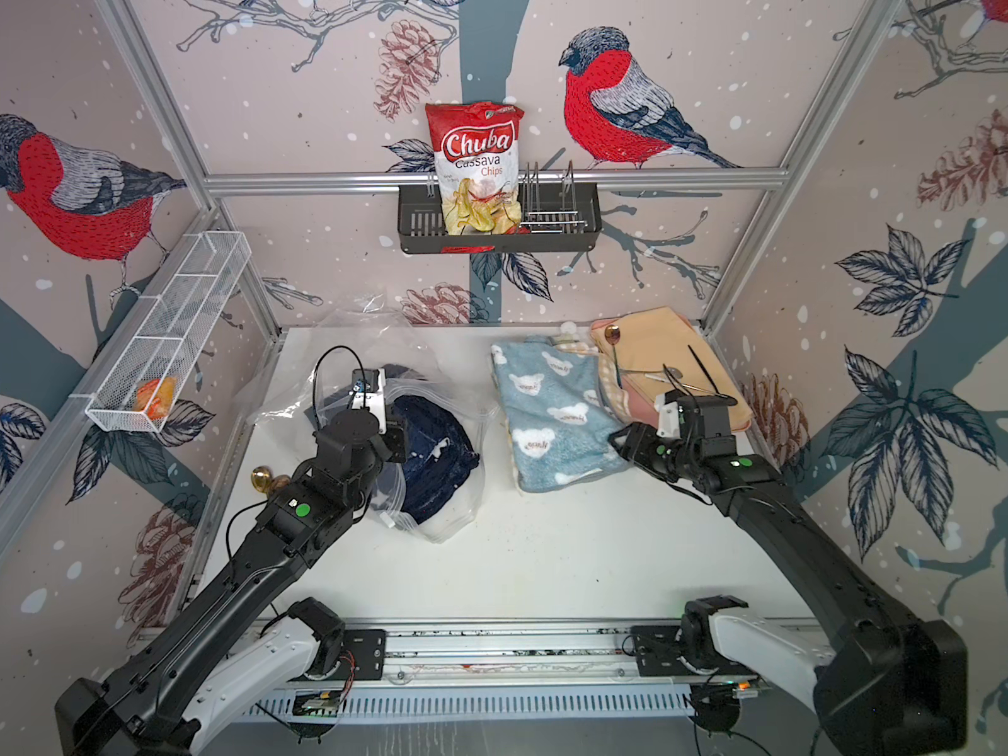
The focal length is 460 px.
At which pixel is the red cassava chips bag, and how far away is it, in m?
(474, 143), 0.831 m
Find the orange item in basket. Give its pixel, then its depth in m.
(157, 396), 0.675 m
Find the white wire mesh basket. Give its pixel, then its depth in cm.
(141, 382), 72.5 cm
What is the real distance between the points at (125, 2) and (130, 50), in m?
0.064
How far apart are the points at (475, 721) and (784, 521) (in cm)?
52.9
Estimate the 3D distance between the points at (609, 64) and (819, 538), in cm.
80.7
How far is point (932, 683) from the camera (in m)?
0.410
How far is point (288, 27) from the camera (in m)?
0.768
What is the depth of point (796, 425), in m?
0.961
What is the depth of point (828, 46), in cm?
78.4
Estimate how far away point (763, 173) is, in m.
0.933
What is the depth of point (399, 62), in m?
0.818
